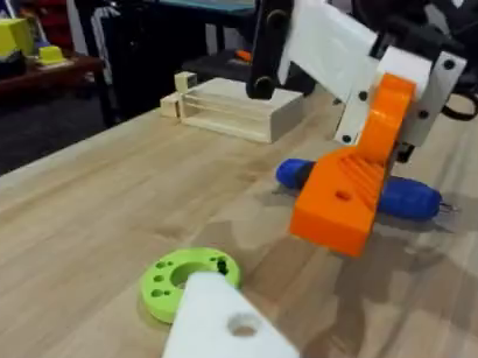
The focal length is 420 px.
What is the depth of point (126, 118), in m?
2.731
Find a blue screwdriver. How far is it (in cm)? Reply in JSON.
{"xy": [409, 199], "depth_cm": 47.8}
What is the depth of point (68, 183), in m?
0.568
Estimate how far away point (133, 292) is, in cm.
40.1
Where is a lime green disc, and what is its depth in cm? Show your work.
Position in the image: (166, 275)
Edges: (144, 301), (229, 256)
Size in the image = √((229 − 144)² + (301 − 256)²) = 96 px
Real size ≈ 8.7 cm
Distance from the camera = focal length × real size ÷ size in the image = 420 × 8.7 ÷ 96 = 38.1 cm
